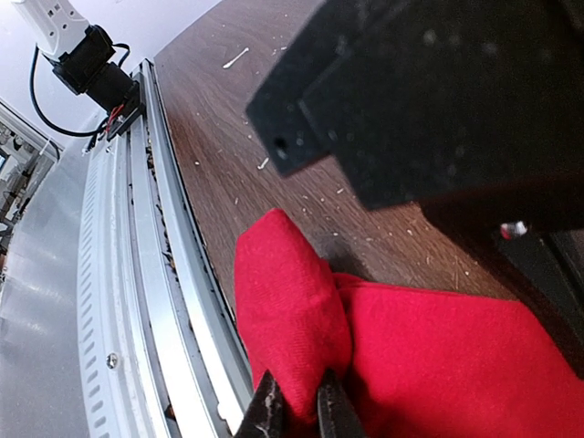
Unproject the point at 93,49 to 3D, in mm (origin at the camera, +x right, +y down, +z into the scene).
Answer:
(-272, -224, 314)

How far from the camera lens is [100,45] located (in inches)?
12.56

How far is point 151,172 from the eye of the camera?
258 millimetres

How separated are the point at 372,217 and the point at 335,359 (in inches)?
2.40

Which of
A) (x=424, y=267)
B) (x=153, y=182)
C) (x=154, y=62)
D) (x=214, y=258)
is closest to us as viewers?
(x=424, y=267)

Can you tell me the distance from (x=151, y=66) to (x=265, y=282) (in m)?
0.604

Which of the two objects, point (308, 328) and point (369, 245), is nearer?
point (308, 328)

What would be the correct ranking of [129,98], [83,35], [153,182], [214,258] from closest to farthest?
[214,258]
[153,182]
[83,35]
[129,98]

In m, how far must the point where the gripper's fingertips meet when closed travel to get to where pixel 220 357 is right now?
0.051

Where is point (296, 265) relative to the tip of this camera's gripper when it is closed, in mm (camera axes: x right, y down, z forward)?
(-2, -39, 6)

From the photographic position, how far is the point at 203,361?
129 mm

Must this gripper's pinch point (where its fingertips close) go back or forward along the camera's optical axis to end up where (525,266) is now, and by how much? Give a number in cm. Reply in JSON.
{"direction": "back", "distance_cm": 3.7}

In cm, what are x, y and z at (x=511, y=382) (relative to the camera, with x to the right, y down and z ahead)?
(6.2, 4.8, 6.5)

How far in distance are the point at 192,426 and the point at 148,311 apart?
0.076 m

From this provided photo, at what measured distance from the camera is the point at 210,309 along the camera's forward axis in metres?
0.145

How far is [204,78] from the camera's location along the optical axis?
0.301m

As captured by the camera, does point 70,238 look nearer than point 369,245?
No

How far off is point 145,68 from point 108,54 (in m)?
0.166

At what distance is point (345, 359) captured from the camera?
88 millimetres

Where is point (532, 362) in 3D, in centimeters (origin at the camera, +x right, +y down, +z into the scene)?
(6.8, 4.2, 6.5)

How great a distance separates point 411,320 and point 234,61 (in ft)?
0.938

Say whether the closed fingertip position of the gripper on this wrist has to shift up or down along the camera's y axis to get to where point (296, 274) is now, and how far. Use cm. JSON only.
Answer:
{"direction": "up", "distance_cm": 3.7}

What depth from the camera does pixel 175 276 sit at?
0.170 metres

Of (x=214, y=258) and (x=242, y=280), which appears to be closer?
(x=242, y=280)

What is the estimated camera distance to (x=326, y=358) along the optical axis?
8.2 centimetres

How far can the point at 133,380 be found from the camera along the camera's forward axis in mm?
141

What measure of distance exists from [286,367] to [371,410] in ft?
0.110
